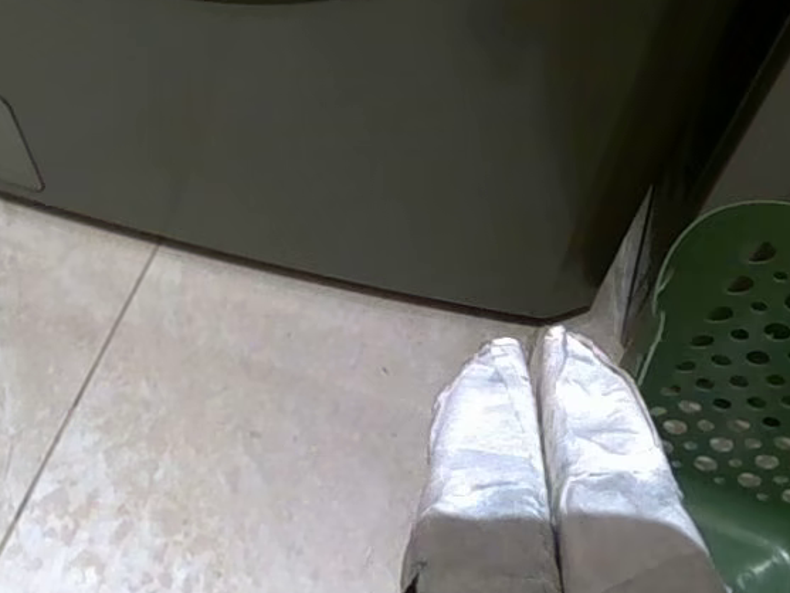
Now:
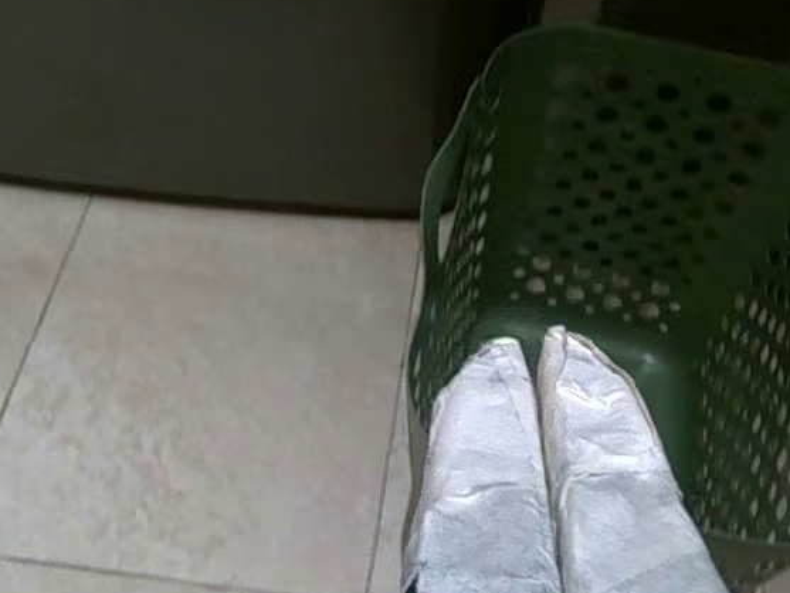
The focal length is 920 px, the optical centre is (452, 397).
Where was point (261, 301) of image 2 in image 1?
[334, 406]
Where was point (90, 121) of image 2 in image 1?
[162, 173]
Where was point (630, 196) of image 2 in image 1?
out of view
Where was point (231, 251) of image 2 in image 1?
[308, 336]
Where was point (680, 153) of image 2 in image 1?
out of view
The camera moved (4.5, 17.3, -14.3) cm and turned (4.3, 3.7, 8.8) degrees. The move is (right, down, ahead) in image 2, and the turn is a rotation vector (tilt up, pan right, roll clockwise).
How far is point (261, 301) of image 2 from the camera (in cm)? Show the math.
Match in image 1: (334, 406)
Lens distortion: small
Corrected for the turn = (334, 406) rotated by (-4.3, -3.7, -8.8) degrees = (281, 498)
Disparity in y = 498 - 301 = 197 px
Pixels from centre = 498 - 397 = 101 px
Depth = (focal length * move down - pixels from centre * move ahead) / disparity = (920 * 17.3 - 101 * (-14.3)) / 197 = (15916 - (-1444.3)) / 197 = 17360.3 / 197 = 88.1 cm
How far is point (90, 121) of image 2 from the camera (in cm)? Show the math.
Match in image 1: (162, 173)
Lens distortion: small
Corrected for the turn = (162, 173) rotated by (-4.3, -3.7, -8.8) degrees = (74, 292)
Disparity in y = 292 - 121 = 171 px
Pixels from centre = 292 - 397 = -105 px
Depth = (focal length * move down - pixels from centre * move ahead) / disparity = (920 * 17.3 - (-105) * (-14.3)) / 171 = (15916 - 1501.5) / 171 = 14414.5 / 171 = 84.3 cm
